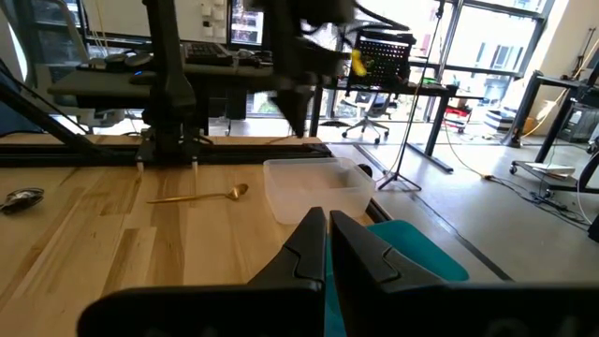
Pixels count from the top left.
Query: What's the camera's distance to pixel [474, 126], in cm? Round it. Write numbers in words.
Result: Four hundred sixty-three centimetres.
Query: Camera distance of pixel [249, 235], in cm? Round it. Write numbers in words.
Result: Forty-eight centimetres.
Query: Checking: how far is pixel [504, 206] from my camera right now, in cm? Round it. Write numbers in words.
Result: Two hundred fifty-eight centimetres.
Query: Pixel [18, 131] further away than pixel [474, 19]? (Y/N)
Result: N.
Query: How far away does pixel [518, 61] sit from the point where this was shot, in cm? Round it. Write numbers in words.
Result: Four hundred fifty centimetres.
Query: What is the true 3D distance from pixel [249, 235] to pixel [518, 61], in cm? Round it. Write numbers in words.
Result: Five hundred forty-seven centimetres.
